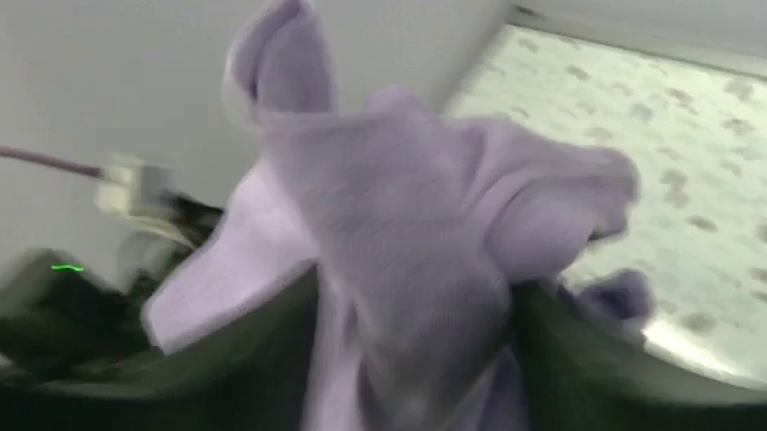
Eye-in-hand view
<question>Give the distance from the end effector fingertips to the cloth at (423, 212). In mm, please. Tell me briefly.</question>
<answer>About 31 millimeters.</answer>
